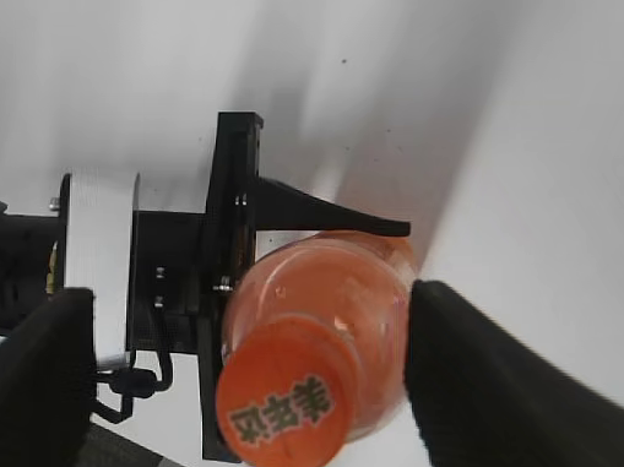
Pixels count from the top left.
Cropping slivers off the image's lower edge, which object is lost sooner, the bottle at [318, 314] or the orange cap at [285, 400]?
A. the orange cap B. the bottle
A
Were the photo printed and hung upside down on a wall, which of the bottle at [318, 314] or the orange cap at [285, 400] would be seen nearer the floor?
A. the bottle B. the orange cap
A
